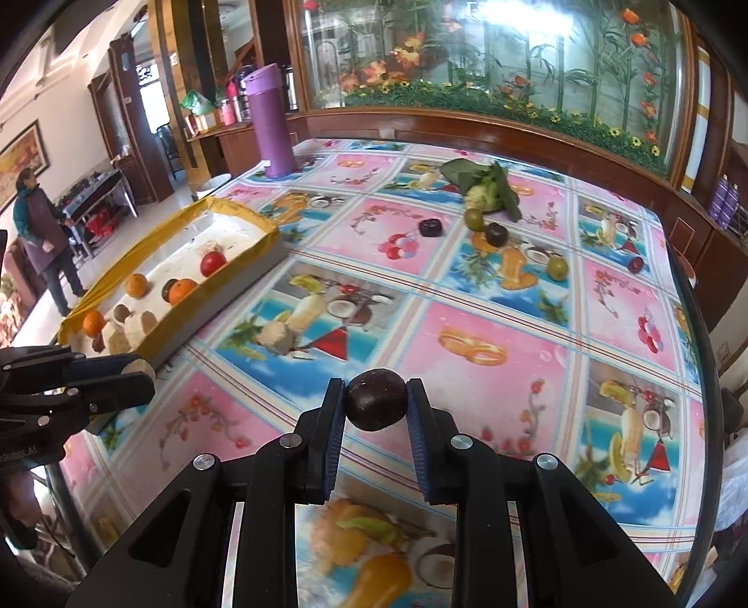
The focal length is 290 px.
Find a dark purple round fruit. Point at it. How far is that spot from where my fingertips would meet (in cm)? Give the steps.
Where the fingertips would meet: pixel (374, 391), depth ~ 12.9 cm
Dark purple round fruit: pixel (377, 393), depth ~ 11.2 cm
Ahead = object depth - fingertip depth = 11.2 - 12.9 = -1.7 cm
Right of the fingertips ~ 0.1 cm
Down from the fingertips ~ -0.4 cm
Straight-line distance = sqrt(ahead**2 + right**2 + down**2) = sqrt((-1.7)**2 + 0.1**2 + (-0.4)**2) = 1.7 cm
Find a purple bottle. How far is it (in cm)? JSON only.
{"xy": [263, 85], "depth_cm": 34.6}
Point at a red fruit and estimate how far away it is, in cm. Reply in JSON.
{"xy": [214, 260], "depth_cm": 27.0}
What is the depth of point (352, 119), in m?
1.146
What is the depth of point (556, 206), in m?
0.334
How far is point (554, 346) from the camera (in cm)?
19.8
